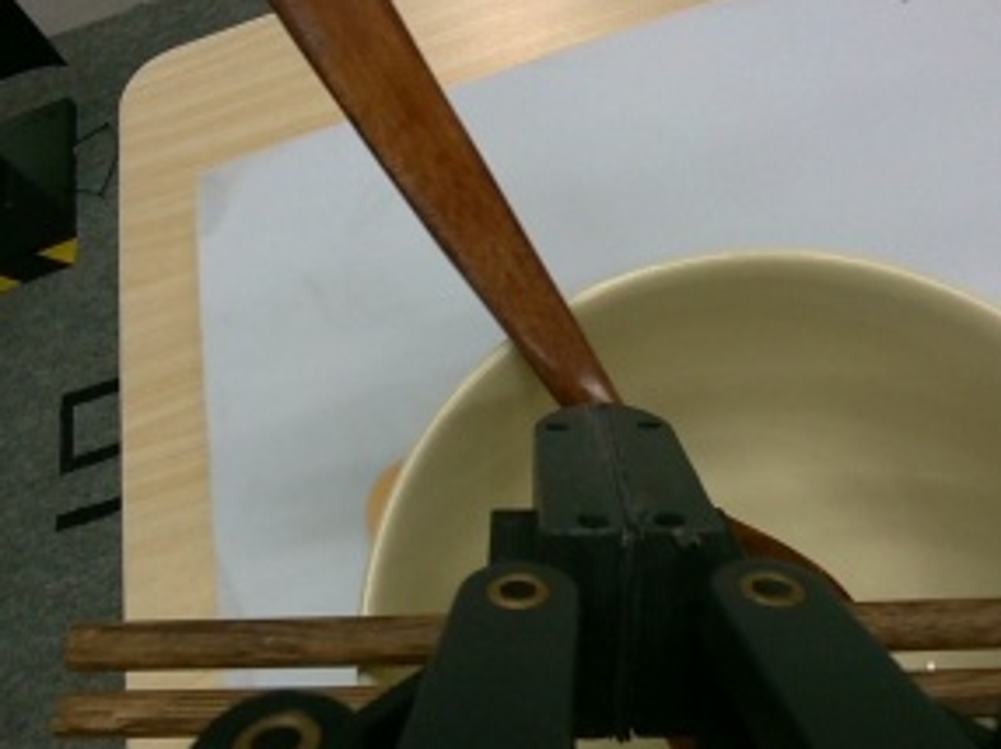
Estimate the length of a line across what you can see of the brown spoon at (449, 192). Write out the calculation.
Actual size ≈ 1.3 cm
Endpoints: (418, 213), (485, 169)
Apparent size = sqrt((485 - 418)^2 + (213 - 169)^2) = 80 px
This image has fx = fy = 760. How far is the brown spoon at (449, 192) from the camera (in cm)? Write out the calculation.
Depth = focal length * actual size / apparent size = 760 * 1.3 / 80 = 12.3 cm
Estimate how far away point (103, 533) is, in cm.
96.1
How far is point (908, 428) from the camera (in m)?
0.138
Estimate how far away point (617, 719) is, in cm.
8.0
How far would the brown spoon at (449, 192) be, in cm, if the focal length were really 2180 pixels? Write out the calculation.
Depth = focal length * actual size / apparent size = 2180 * 1.3 / 80 = 35.4 cm
